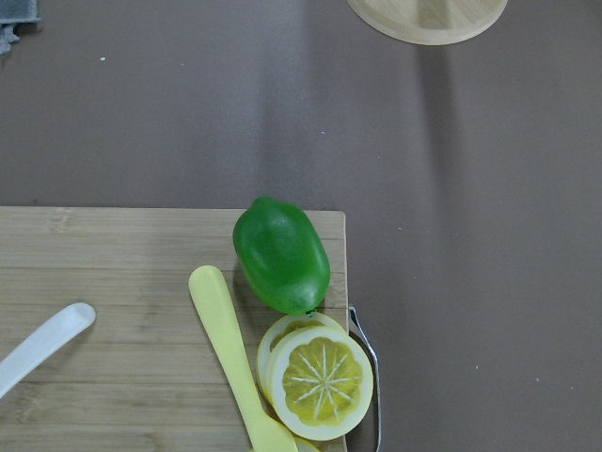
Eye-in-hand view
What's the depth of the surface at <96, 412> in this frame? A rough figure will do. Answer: 10 in from the camera.
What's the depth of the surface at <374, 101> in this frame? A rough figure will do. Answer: 13 in from the camera.
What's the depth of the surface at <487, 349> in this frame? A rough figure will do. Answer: 11 in from the camera.
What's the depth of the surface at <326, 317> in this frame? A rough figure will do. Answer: 10 in from the camera.
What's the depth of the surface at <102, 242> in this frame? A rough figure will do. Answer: 11 in from the camera.
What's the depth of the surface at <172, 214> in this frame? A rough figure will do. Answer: 11 in from the camera.
